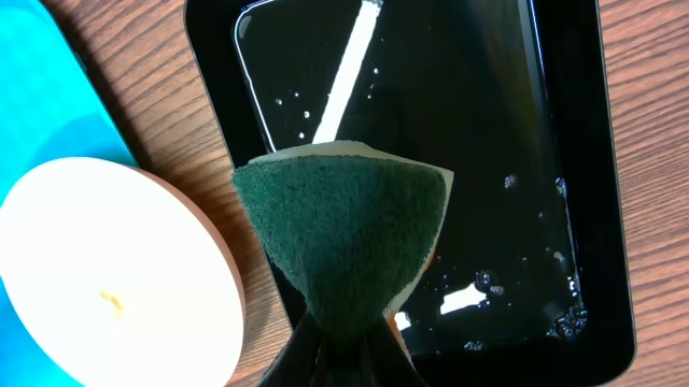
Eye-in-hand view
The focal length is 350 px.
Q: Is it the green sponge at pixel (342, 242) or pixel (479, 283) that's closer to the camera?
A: green sponge at pixel (342, 242)
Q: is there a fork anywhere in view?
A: no, there's no fork in view.
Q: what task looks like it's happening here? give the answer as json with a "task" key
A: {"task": "wiping or washing dishes with a sponge"}
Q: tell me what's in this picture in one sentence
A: a gripper holds a dark green sponge over a wet black tray on a wood-grain surface, with a round white dish and something bright blue off to the left.
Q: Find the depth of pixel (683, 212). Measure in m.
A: 0.21
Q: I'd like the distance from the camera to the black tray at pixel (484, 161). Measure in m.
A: 0.21
